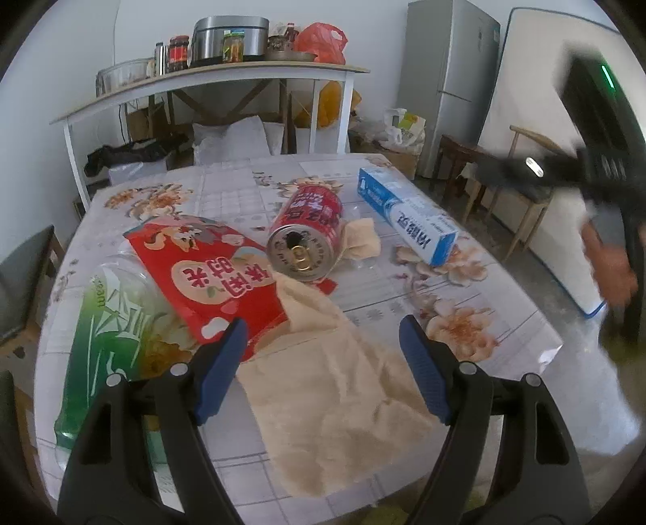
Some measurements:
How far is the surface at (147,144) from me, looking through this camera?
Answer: 0.802 meters.
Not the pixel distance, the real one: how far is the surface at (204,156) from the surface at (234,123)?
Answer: 0.281 meters.
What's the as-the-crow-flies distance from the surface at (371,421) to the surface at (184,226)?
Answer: 0.255 meters.
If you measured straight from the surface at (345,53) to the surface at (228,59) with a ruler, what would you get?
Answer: 1.514 meters.
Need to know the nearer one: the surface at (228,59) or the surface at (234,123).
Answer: The surface at (228,59).
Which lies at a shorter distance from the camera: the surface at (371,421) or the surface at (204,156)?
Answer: The surface at (371,421).
